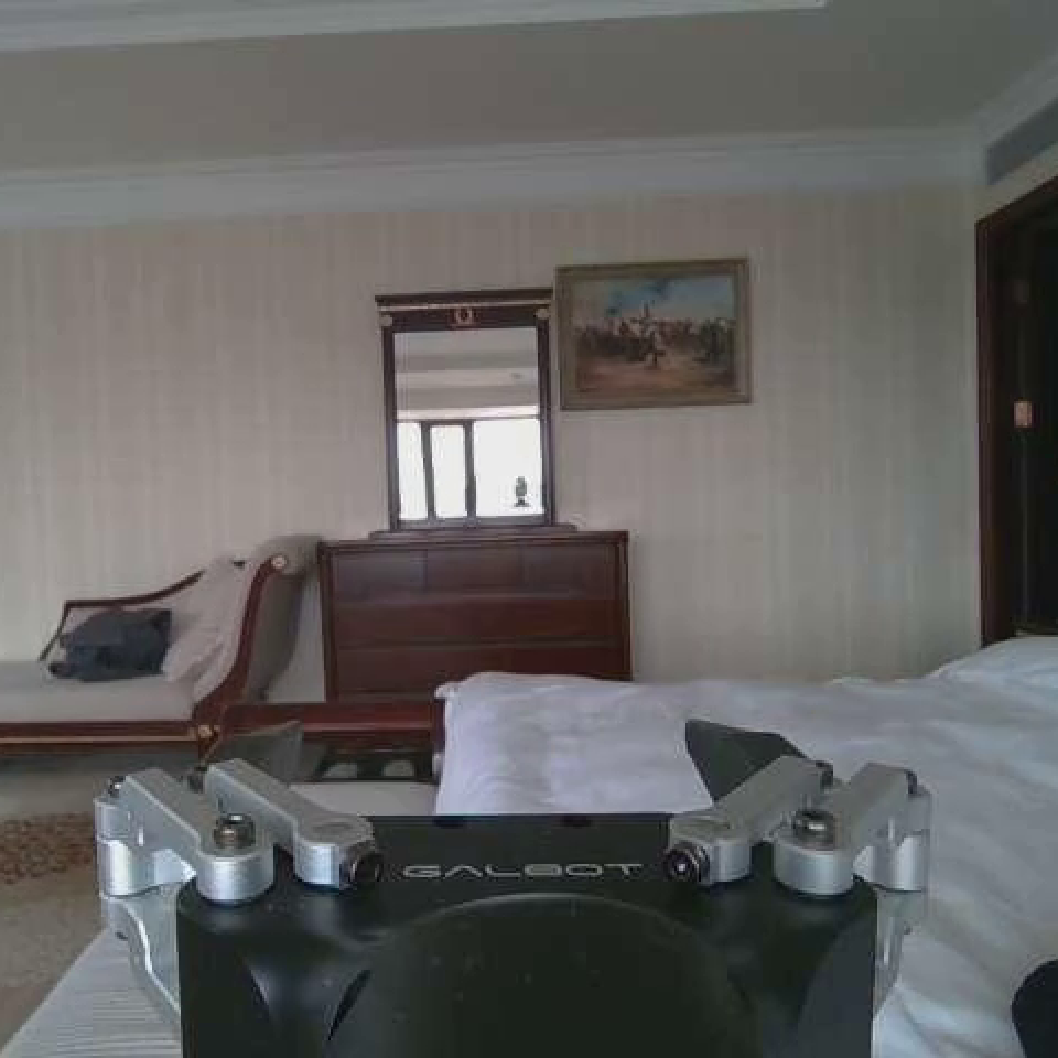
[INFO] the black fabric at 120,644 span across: 38 cm
